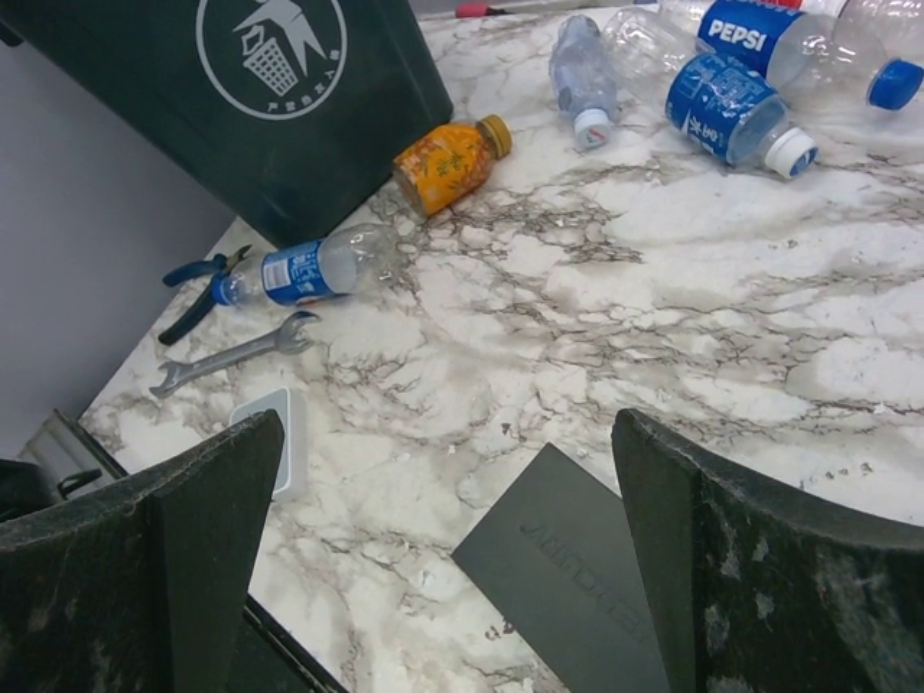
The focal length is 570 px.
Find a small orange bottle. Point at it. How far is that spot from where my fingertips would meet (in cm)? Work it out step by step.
Where the fingertips would meet: at (444, 425), depth ≈ 14.9 cm
Small orange bottle: at (451, 162), depth ≈ 53.9 cm
Forward = object depth - fingertip depth = 53.9 - 14.9 = 39.0 cm
Right of the fingertips ≈ -0.9 cm
Down from the fingertips ≈ -19.9 cm
Distance = √(forward² + right² + down²) = √(39.0² + (-0.9)² + (-19.9)²) = 43.8 cm
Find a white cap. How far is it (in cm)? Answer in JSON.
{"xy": [790, 155], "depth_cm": 40.5}
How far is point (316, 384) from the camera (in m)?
0.53
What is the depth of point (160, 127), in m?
0.47
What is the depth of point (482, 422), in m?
0.44
